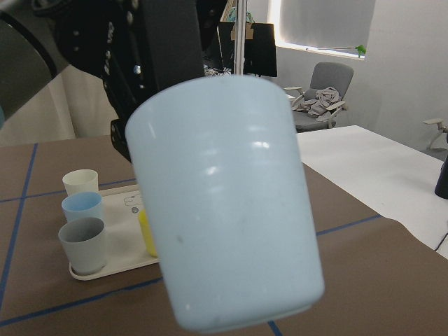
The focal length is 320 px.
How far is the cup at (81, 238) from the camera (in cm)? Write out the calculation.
Actual size ~ 10.0 cm
Edges: (81, 218), (82, 274)
Size in pixels = sqrt((82 - 81)**2 + (274 - 218)**2) = 56 px
Depth = focal length * actual size / size in pixels = 320 * 10.0 / 56 = 57.1 cm
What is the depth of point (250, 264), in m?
0.12
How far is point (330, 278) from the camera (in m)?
0.59
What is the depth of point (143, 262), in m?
0.61
